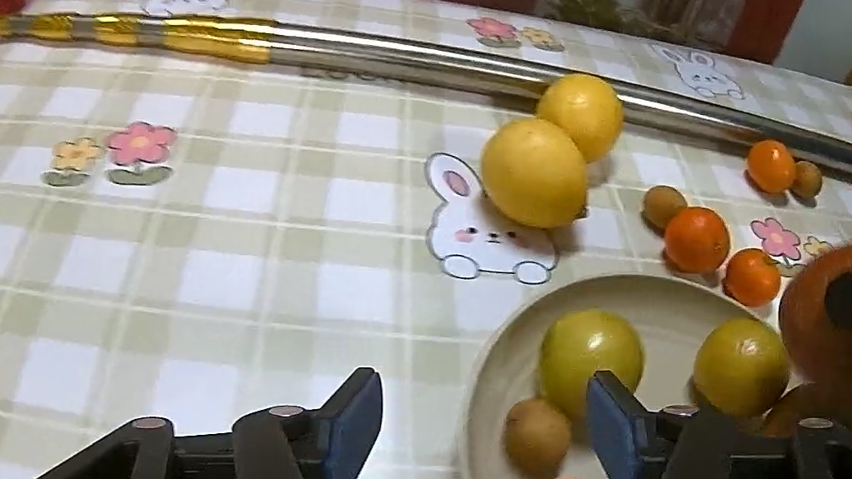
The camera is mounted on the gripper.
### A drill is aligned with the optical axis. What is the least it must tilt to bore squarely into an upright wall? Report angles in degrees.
47

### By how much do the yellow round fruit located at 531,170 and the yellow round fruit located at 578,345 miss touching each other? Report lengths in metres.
0.081

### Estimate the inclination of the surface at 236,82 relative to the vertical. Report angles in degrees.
90

